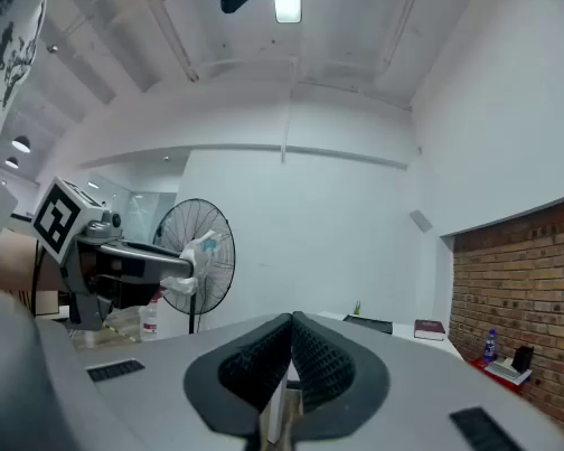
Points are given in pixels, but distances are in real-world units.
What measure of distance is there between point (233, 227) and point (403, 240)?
1685 millimetres

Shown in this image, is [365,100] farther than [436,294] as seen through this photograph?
Yes

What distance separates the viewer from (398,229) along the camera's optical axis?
1457mm

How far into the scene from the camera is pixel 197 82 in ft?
7.04

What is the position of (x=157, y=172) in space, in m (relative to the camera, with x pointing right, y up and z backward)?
(-1.967, 0.824, -2.274)

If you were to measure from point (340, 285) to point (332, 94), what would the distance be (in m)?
2.29

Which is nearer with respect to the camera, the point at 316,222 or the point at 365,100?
the point at 316,222

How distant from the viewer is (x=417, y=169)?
1.44 m

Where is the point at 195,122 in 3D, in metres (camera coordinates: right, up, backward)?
(-1.169, 1.371, -1.928)

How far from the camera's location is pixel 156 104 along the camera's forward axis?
7.054 ft

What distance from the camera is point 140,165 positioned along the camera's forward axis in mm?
2345

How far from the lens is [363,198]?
5.115 ft

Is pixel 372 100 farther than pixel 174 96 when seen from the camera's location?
No

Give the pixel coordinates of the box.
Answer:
(368, 323)

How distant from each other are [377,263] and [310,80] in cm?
245.2

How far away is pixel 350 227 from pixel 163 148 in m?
2.49

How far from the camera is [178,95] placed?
6.952 ft

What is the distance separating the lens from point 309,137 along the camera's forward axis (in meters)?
1.70
